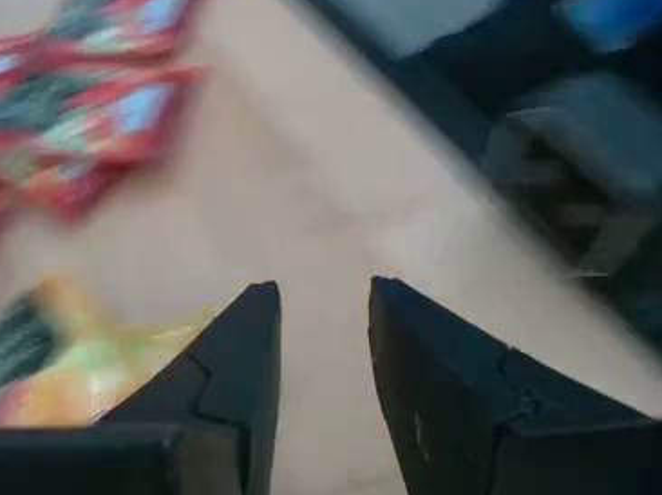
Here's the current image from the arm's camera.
Q1. For the fingers to point straight at the red packet at (125,13), how much horizontal and vertical travel is needed? I need it in millimetres. Reply in plain English.
A1. Needs 82 millimeters to the left and 40 millimeters up to point at the red packet at (125,13).

Q2. How far ahead along the tool axis is the red packet at (125,13) from the TCP? I need it in millimetres. Tell me briefly.
A2. Around 213 millimeters forward.

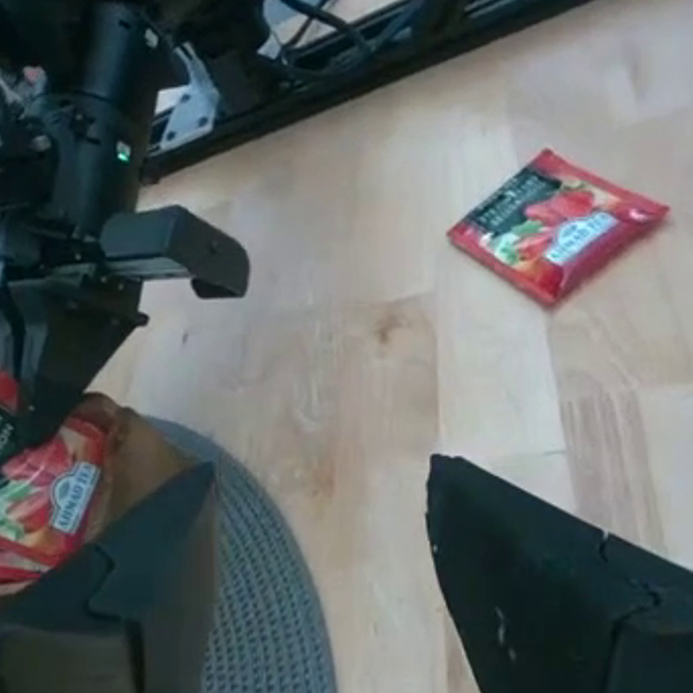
Q3. For the fingers to point straight at the red strawberry packet at (556,223), how much horizontal and vertical travel is needed? I need it in millimetres. Reply in plain English.
A3. Needs 126 millimeters to the right and 12 millimeters up to point at the red strawberry packet at (556,223).

Q4. How far ahead along the tool axis is the red strawberry packet at (556,223) from the TCP? I need it in millimetres. Tell me briefly.
A4. Around 206 millimeters forward.

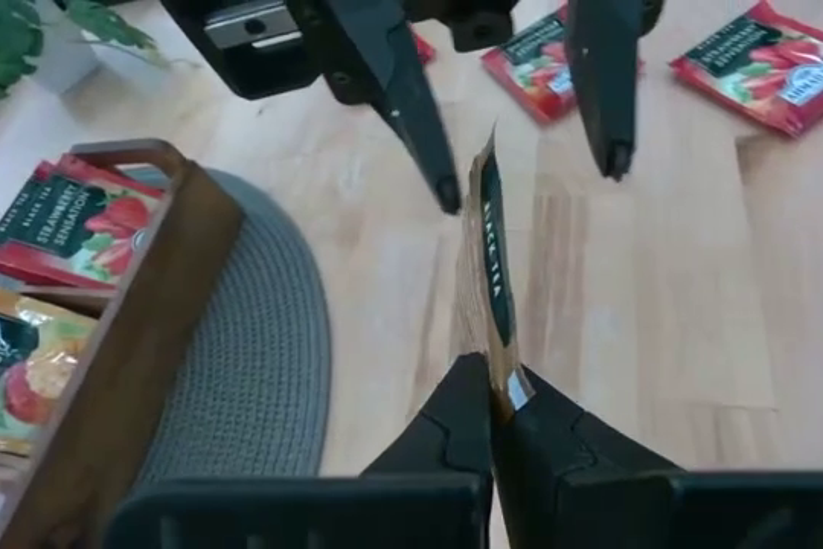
Q5. For the fingers to point straight at the red tea packet at (776,69), how much horizontal and vertical travel is needed? I need it in millimetres. Reply in plain English.
A5. Needs 156 millimeters to the right and 70 millimeters up to point at the red tea packet at (776,69).

Q6. How far ahead along the tool axis is the red tea packet at (776,69) from the TCP? I need it in millimetres. Tell me briefly.
A6. Around 162 millimeters forward.

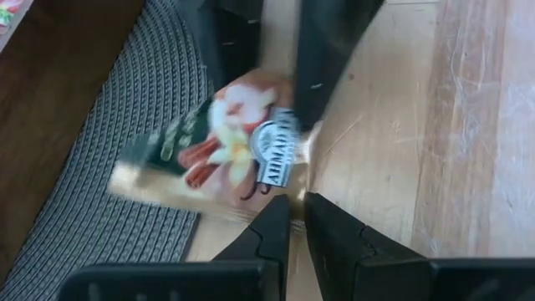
Q7. For the fingers to point straight at the brown packet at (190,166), how much horizontal and vertical travel is needed? I need it in millimetres. Reply in plain English.
A7. Needs 41 millimeters to the left and 14 millimeters up to point at the brown packet.

